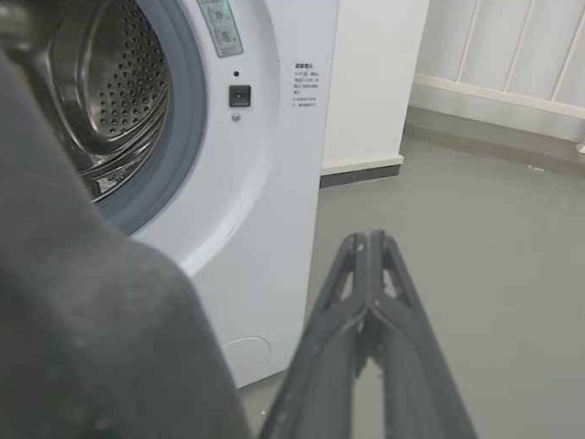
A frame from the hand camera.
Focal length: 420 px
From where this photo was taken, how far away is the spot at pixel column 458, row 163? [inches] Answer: Estimated at 59.7 in.
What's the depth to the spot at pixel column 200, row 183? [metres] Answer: Depth: 0.487 m.
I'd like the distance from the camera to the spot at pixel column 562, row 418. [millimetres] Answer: That's 644 mm.
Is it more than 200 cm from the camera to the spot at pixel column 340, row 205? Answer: no
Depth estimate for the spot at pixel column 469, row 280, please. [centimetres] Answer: Looks like 95.0 cm.
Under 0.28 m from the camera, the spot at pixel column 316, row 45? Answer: no
